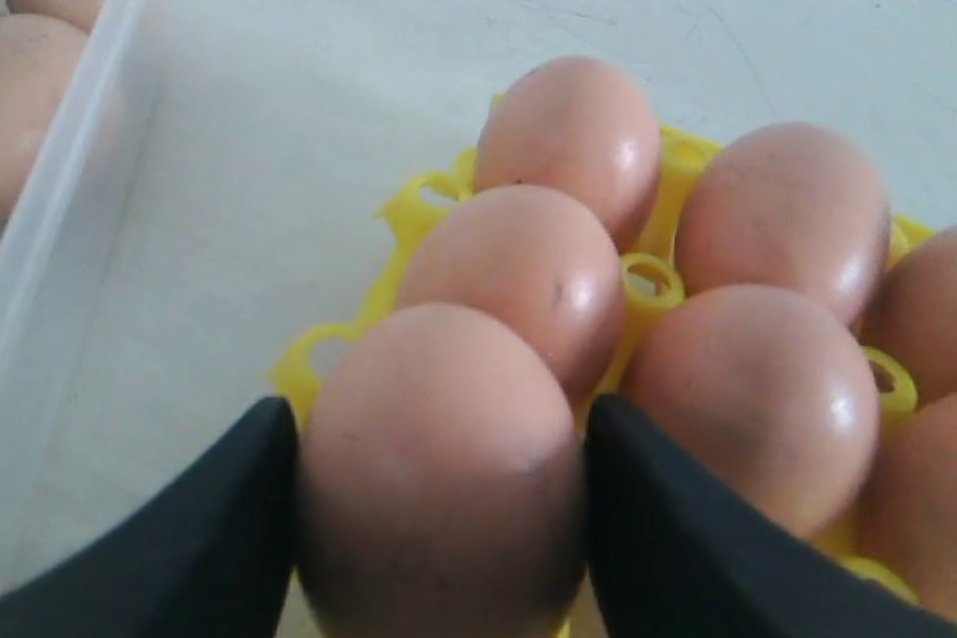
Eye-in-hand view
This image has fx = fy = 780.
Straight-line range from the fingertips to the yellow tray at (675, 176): 7.7 centimetres.
